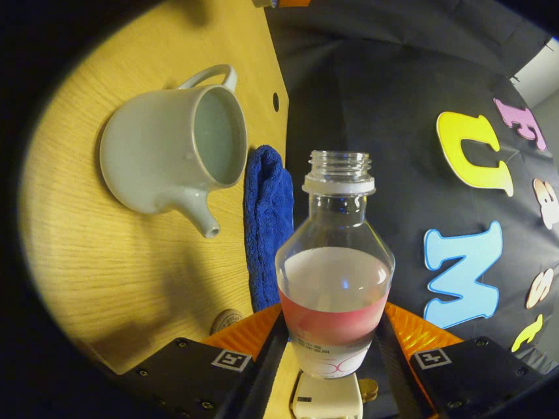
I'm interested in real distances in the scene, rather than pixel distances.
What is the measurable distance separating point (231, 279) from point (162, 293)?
0.107 m

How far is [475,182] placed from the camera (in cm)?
41.3

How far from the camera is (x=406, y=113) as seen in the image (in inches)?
19.10

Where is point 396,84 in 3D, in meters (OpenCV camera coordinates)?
(0.357, -0.492, 0.503)

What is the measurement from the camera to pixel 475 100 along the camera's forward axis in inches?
16.56

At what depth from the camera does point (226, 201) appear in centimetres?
24.3

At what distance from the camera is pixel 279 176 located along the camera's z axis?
0.322m

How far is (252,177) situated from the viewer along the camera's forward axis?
0.298 metres

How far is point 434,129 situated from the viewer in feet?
1.512

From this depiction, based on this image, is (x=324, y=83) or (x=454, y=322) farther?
(x=324, y=83)

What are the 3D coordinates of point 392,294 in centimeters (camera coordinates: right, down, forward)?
(27.4, 24.8, 43.1)

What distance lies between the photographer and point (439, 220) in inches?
16.95

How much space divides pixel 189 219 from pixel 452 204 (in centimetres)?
60.9

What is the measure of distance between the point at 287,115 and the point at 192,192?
58.0 centimetres

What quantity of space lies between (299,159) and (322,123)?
0.459 feet

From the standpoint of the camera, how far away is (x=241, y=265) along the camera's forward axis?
0.254 metres

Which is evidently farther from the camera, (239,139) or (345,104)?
(345,104)

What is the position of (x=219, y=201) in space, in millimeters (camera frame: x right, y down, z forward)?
(-68, -11, 228)

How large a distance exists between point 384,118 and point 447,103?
283mm

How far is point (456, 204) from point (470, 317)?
420 mm
